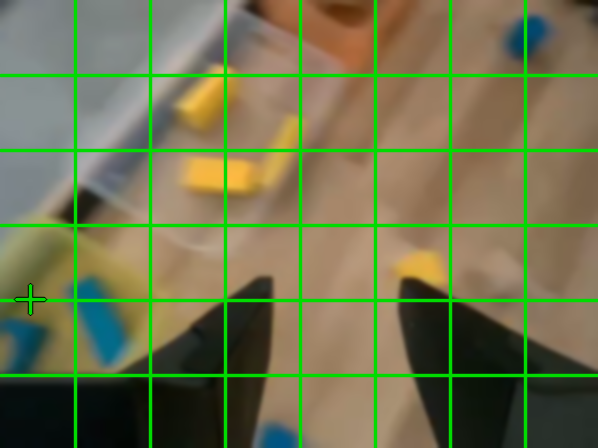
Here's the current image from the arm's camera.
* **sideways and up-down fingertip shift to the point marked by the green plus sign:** left by 0.242 m; down by 0.115 m
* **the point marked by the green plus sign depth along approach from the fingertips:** 0.197 m
